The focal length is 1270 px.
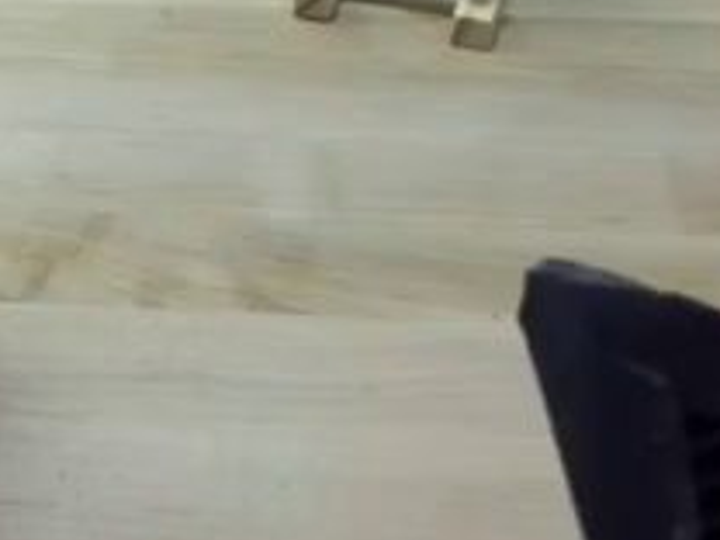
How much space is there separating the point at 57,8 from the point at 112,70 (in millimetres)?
54

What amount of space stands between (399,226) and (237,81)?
10.3 cm

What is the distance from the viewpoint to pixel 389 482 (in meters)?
0.357

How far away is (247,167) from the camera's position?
0.454 meters

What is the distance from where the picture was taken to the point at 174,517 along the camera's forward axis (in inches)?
13.49

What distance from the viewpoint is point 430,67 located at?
1.665ft

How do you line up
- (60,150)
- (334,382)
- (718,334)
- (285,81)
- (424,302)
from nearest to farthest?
1. (718,334)
2. (334,382)
3. (424,302)
4. (60,150)
5. (285,81)

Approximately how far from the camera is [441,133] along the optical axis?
0.477m

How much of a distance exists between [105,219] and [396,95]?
0.130 m

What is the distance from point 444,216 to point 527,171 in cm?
4.1

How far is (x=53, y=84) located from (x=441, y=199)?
160 millimetres

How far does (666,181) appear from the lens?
463 millimetres

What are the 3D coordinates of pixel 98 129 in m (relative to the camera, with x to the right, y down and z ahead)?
(-0.098, -0.053, 0.467)

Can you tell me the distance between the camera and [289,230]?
1.416 feet

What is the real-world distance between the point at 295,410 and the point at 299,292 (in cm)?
4.9

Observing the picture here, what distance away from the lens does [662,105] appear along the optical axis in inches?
19.59

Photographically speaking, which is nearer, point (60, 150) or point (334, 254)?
point (334, 254)

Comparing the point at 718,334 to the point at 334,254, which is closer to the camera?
the point at 718,334

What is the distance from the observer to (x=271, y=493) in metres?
0.351

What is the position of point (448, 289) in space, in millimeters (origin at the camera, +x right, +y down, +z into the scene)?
(28, 6, 415)

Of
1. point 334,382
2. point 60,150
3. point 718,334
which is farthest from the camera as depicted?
point 60,150

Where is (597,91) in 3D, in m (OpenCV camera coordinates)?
(0.091, -0.070, 0.501)
